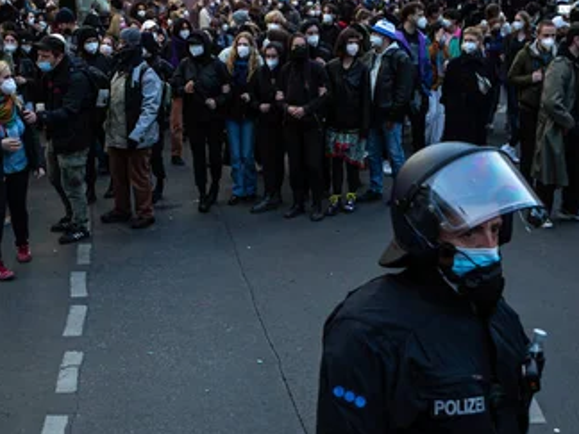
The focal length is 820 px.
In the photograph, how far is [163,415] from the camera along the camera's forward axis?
481cm

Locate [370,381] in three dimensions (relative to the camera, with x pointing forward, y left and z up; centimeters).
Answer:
(203, -20, -41)

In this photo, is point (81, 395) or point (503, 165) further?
point (81, 395)

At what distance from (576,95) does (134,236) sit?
15.7 ft

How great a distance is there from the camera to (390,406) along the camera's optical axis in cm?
204

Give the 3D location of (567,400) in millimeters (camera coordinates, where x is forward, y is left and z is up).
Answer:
(5021, -1708, -1133)

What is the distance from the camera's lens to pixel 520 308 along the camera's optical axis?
649 cm

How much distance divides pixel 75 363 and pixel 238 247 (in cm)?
287

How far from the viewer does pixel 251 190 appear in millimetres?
9821

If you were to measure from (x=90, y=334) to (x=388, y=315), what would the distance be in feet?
14.2

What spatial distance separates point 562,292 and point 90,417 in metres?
4.09

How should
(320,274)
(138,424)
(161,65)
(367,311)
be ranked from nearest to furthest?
(367,311) < (138,424) < (320,274) < (161,65)

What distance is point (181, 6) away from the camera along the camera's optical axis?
16.5 metres

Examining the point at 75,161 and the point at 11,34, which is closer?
the point at 75,161

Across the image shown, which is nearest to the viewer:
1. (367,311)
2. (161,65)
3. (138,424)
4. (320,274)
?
(367,311)

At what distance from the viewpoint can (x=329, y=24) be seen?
13228mm

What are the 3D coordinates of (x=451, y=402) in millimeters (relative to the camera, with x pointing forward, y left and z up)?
(2037, -404, -465)

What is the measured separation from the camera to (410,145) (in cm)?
1243

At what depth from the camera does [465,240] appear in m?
2.20

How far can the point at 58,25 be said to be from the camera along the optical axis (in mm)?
13260

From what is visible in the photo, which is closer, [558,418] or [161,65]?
[558,418]

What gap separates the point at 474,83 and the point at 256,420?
6154mm

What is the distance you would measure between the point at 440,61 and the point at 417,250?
10.3 meters
